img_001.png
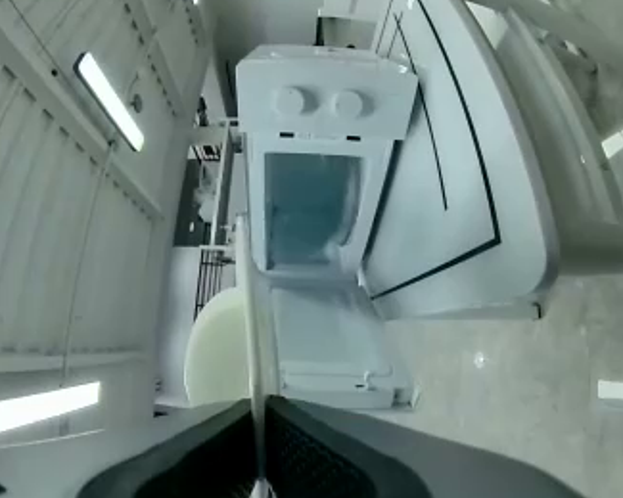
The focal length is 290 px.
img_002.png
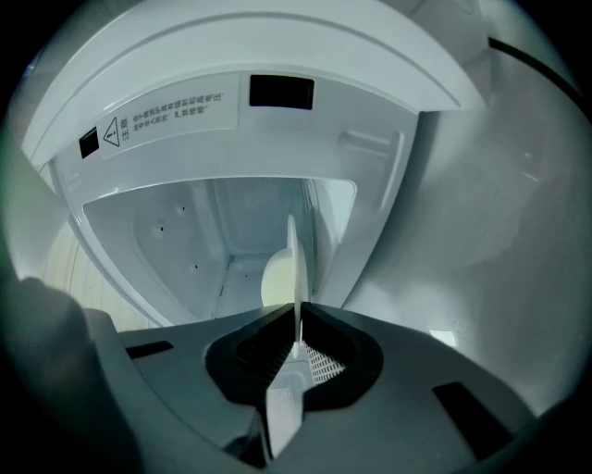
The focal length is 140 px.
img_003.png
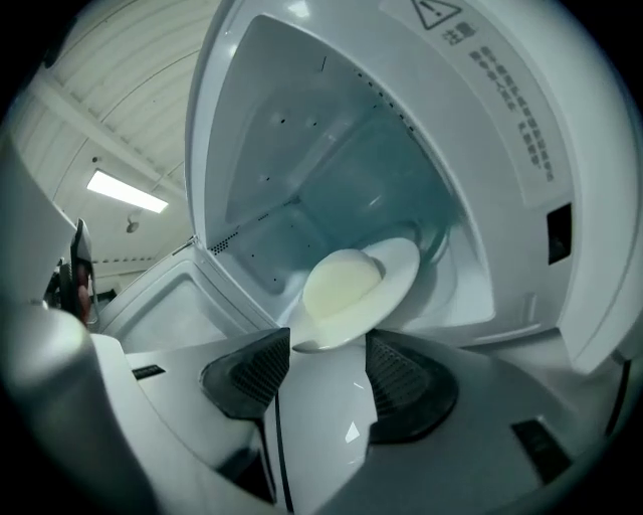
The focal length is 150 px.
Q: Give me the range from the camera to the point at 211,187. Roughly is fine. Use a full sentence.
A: The z-distance from the camera to the point at 211,187 is 11 cm.
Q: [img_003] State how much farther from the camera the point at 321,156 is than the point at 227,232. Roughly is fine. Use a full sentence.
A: The range offset of the point at 321,156 beyond the point at 227,232 is 4 cm.
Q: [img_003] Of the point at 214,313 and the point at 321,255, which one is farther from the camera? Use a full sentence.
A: Measured from the camera, the farther of the point at 321,255 and the point at 214,313 is the point at 321,255.
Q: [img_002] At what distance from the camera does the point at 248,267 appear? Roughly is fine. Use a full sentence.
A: In camera coordinates, the point at 248,267 has a depth of 36 cm.
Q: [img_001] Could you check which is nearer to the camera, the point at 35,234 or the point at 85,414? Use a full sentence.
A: The nearer to the camera, of the point at 35,234 and the point at 85,414, is the point at 35,234.
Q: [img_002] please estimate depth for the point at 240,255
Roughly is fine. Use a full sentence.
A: Relative to the camera, the point at 240,255 sits at a depth of 38 cm.
